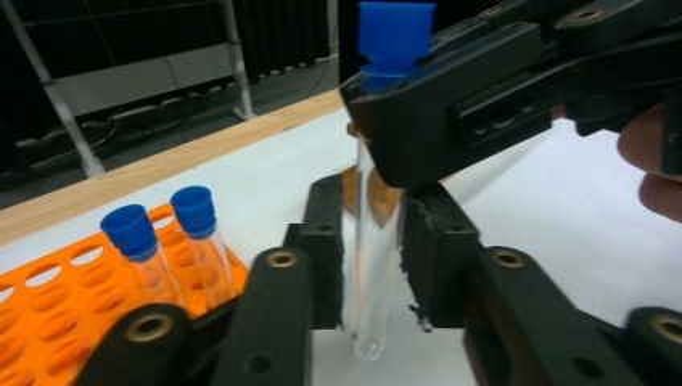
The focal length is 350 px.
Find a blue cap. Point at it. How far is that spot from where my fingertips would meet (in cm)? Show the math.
Where the fingertips would meet: pixel (370, 216), depth ~ 11.4 cm
Blue cap: pixel (126, 227), depth ~ 13.0 cm
Forward = object depth - fingertip depth = 13.0 - 11.4 = 1.6 cm
Right of the fingertips ~ -9.0 cm
Down from the fingertips ~ 0.5 cm
Straight-line distance = sqrt(forward**2 + right**2 + down**2) = sqrt(1.6**2 + (-9.0)**2 + 0.5**2) = 9.2 cm
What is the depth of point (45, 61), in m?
1.446
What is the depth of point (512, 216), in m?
0.304
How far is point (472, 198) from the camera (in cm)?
32.6
